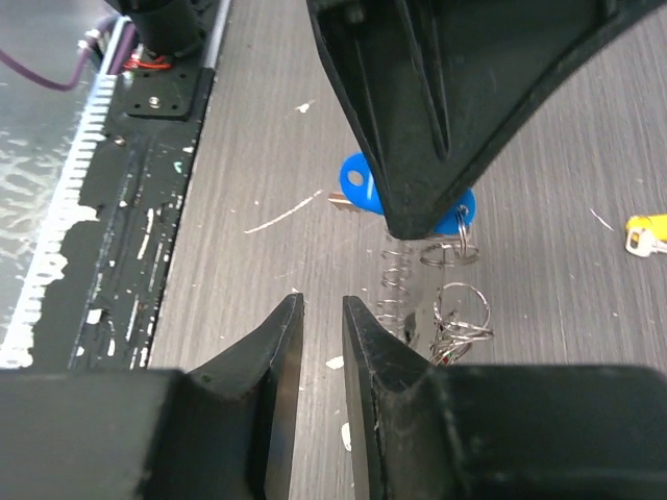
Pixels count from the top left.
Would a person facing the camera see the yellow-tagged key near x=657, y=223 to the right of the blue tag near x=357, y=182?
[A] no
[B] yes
A
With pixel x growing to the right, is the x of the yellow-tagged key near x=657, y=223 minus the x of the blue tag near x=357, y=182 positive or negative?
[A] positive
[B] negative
A
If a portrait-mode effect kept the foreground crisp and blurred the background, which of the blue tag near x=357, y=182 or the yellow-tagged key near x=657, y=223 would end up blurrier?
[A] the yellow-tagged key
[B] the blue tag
A
